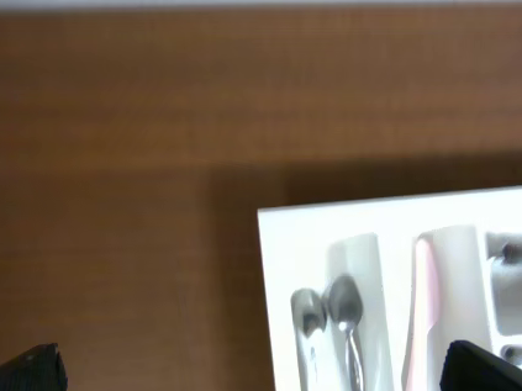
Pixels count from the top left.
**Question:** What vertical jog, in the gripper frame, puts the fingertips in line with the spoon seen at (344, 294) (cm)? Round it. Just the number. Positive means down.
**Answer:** 14

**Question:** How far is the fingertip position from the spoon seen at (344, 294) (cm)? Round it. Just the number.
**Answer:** 27

